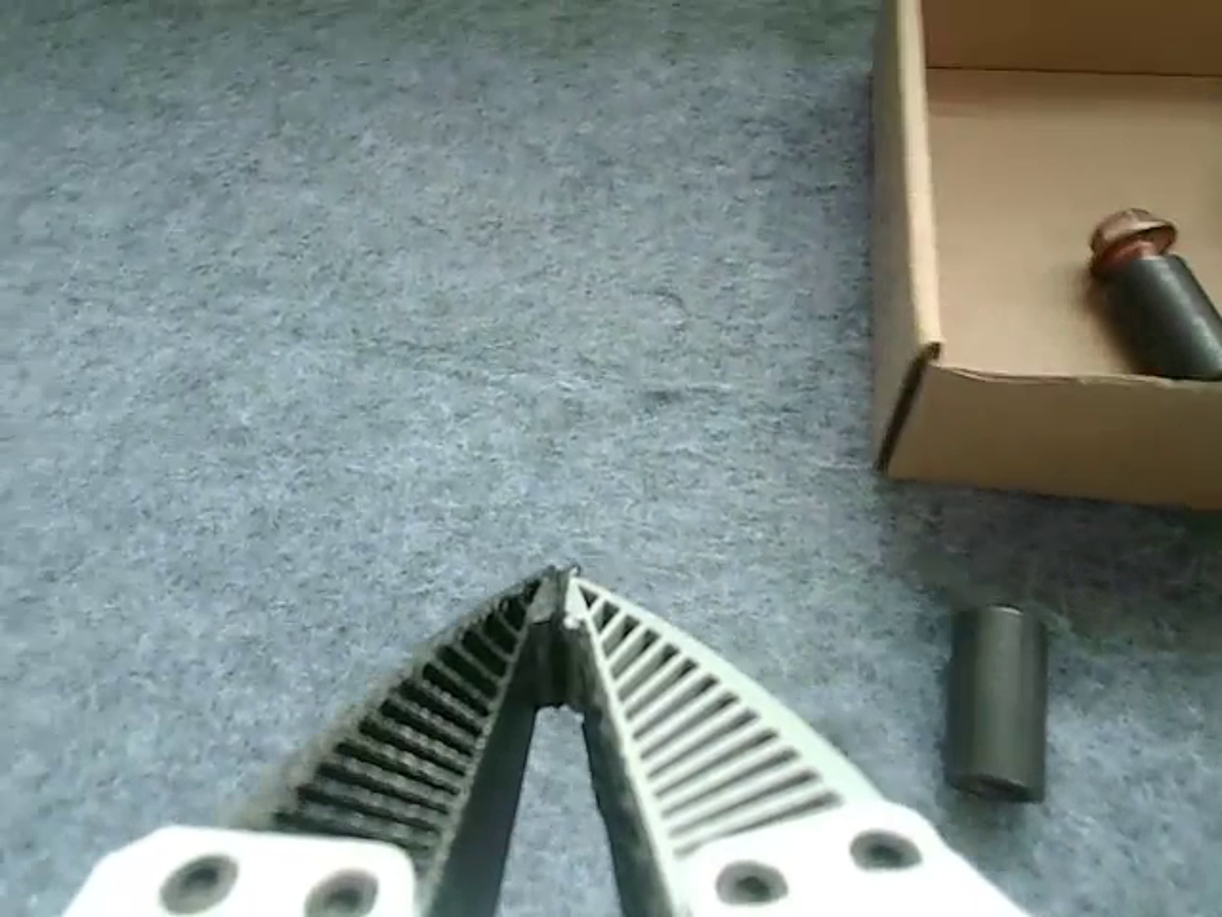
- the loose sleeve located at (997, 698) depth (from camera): 0.168 m
